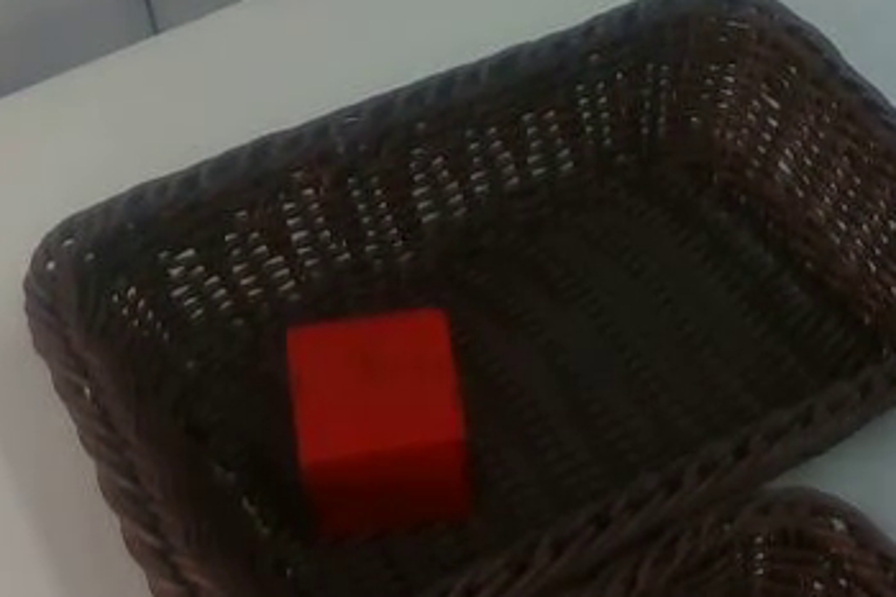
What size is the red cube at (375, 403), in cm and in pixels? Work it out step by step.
True size ≈ 6.8 cm
Edges: (364, 319), (394, 530)
Size in the image = √((394 − 364)² + (530 − 319)²) = 213 px
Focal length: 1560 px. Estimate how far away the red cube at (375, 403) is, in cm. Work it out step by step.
Distance from the camera = focal length × true size / size in the image = 1560 × 6.8 / 213 = 49.8 cm
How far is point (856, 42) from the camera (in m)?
0.682
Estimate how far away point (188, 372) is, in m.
0.536
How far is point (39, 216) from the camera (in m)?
0.597
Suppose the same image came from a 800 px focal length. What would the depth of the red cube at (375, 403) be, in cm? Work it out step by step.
Distance from the camera = focal length × true size / size in the image = 800 × 6.8 / 213 = 25.5 cm
